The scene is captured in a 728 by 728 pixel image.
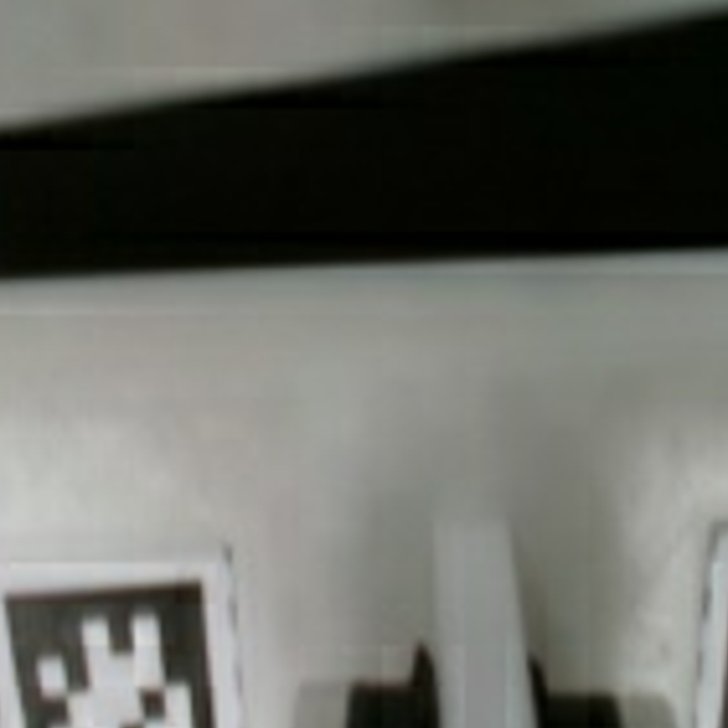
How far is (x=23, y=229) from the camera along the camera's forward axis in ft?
0.301

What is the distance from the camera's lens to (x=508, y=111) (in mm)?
90

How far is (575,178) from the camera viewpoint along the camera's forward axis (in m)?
0.092

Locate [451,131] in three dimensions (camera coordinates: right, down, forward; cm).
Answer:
(1.0, -1.5, 9.1)

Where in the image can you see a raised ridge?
(467, 627)

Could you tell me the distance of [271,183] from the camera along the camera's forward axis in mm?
94

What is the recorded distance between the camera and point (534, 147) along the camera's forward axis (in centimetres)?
9.1

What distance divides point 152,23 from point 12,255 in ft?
0.093

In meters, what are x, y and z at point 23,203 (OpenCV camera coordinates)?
(-0.036, -0.010, 0.090)

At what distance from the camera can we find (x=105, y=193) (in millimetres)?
94

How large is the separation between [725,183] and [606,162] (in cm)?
1.4

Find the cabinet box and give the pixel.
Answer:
(415, 410)

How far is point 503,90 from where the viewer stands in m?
0.090

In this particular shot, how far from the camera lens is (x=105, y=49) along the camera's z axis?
74mm
